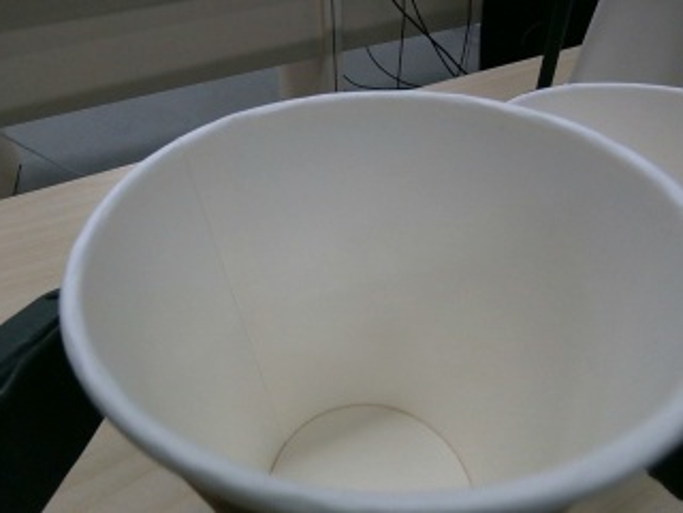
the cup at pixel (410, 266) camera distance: 12 centimetres
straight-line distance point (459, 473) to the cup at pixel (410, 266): 6 centimetres
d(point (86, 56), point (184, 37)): 28 centimetres
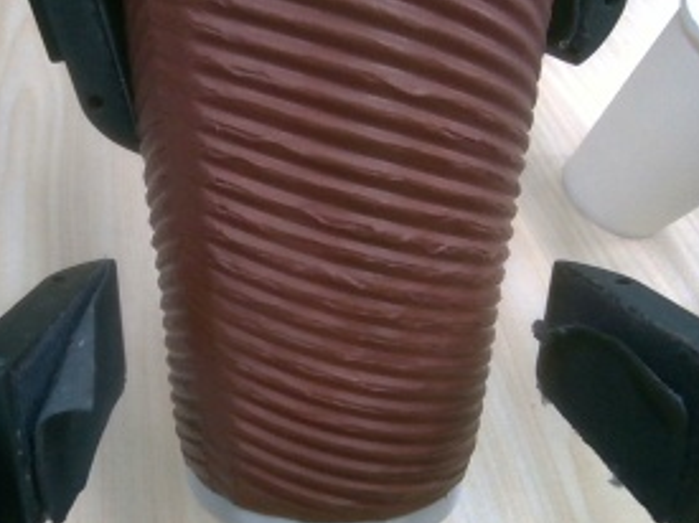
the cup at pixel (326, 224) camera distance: 8 centimetres
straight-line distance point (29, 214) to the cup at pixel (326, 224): 16 centimetres
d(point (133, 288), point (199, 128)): 12 centimetres
